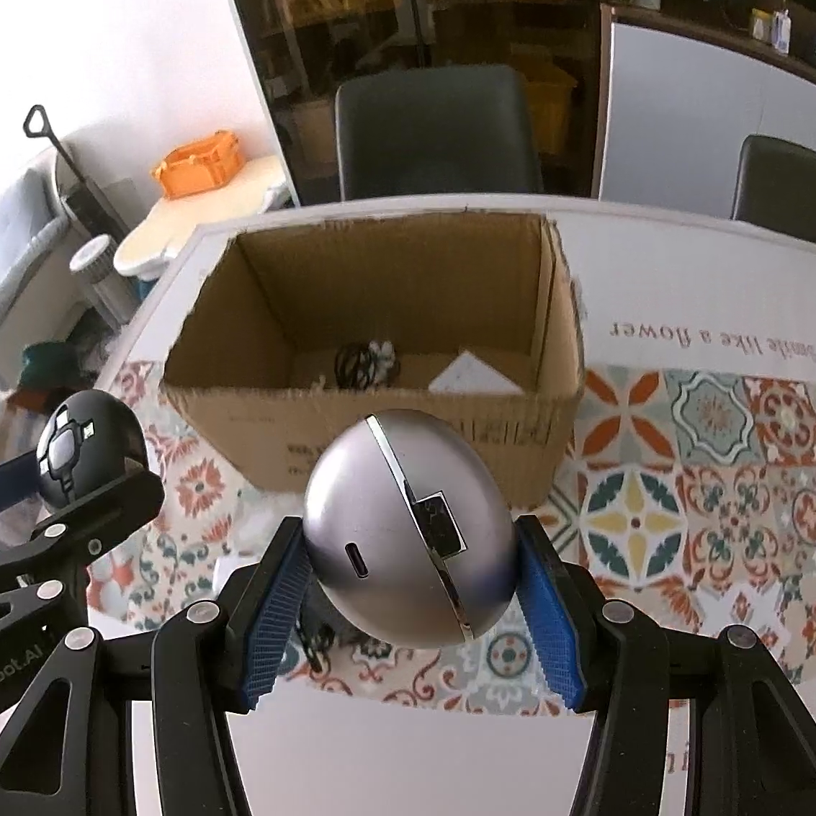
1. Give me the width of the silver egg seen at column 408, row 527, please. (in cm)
Roughly 5.0cm
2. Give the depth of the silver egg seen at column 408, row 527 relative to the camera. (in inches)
Roughly 3.8in
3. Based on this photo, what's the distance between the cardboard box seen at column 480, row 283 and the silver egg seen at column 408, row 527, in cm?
Roughly 26.1cm
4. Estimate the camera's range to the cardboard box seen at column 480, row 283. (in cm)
Roughly 32.1cm
